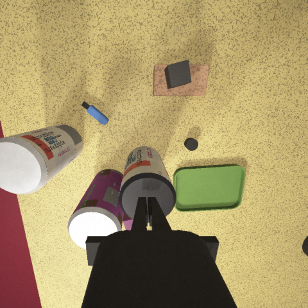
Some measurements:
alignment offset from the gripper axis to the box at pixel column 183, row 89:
right by 5.9 cm, then up by 11.9 cm
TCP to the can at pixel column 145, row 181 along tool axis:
0.8 cm
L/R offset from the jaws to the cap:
right by 8.2 cm
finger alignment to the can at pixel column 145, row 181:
left by 0.1 cm, then up by 1.9 cm
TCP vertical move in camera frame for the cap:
up
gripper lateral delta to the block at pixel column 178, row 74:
right by 4.3 cm
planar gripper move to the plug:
left by 7.7 cm, then up by 8.5 cm
